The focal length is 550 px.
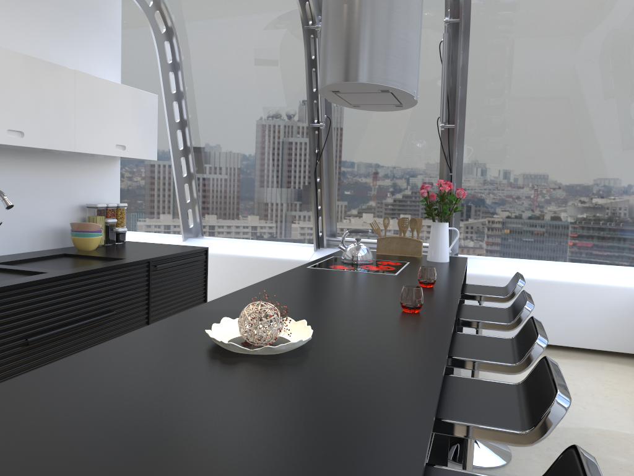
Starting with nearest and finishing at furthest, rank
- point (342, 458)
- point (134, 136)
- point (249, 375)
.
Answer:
point (342, 458) → point (249, 375) → point (134, 136)

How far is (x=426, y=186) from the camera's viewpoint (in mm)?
3945

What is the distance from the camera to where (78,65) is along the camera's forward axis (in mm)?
3966

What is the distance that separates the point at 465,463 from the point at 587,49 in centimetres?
413

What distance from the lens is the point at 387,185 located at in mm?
5515

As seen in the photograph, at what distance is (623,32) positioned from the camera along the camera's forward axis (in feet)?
14.7

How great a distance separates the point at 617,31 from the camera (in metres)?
4.48

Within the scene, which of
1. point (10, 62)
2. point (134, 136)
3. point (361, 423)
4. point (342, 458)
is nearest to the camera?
point (342, 458)

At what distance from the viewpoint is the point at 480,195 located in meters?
5.28

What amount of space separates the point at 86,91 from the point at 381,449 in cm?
329

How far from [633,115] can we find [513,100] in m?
0.98

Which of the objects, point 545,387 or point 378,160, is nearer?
point 545,387

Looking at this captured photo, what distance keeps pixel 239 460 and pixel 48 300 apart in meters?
2.13

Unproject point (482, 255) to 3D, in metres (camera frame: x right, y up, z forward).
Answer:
(1.66, -0.17, 5.49)

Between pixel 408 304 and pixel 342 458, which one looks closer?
pixel 342 458

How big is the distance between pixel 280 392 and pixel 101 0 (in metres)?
3.88

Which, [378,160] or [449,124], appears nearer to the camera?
[449,124]

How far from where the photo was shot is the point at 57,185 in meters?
3.85

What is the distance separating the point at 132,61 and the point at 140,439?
218 inches

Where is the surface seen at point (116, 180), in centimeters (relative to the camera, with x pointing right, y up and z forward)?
(-163, 47, 446)

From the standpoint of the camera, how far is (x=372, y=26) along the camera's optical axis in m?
3.00

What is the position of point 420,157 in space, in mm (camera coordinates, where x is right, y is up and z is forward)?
(1005, 783, 5319)

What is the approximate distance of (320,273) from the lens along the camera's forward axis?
10.6 feet
